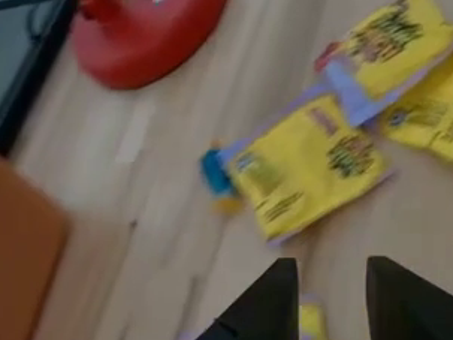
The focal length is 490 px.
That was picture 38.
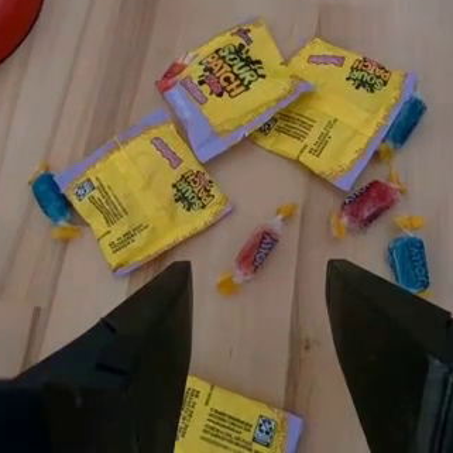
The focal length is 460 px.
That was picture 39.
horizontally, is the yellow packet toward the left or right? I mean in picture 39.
left

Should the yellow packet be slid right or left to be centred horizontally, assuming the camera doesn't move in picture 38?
left

